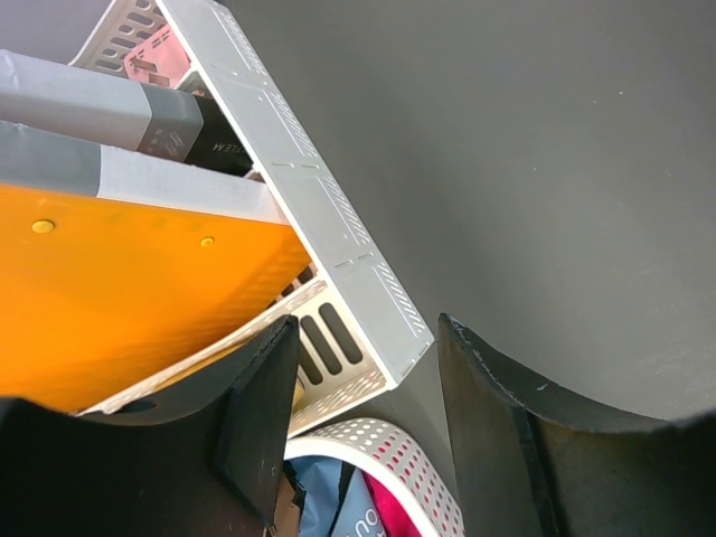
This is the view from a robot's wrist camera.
1. What's the approach-axis offset to the white basket at column 354, row 280 from the fingertips? Reply in plain English.
Roughly 0.101 metres.
2. Need the left-right offset of the white basket at column 354, row 280 wrt the fingertips. Reply in plain English.
0.008 metres left, more or less.
